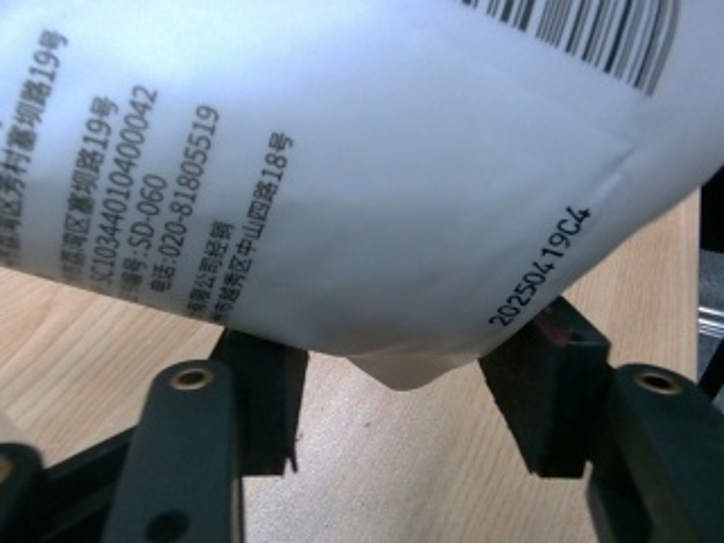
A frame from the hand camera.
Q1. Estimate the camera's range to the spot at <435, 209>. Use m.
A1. 0.06 m.

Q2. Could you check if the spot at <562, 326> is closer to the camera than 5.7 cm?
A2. No.

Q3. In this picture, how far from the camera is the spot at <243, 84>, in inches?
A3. 2 in.

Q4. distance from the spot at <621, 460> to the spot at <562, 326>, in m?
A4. 0.02 m.

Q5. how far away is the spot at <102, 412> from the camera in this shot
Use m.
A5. 0.18 m.

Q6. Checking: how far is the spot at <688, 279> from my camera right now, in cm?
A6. 21 cm.

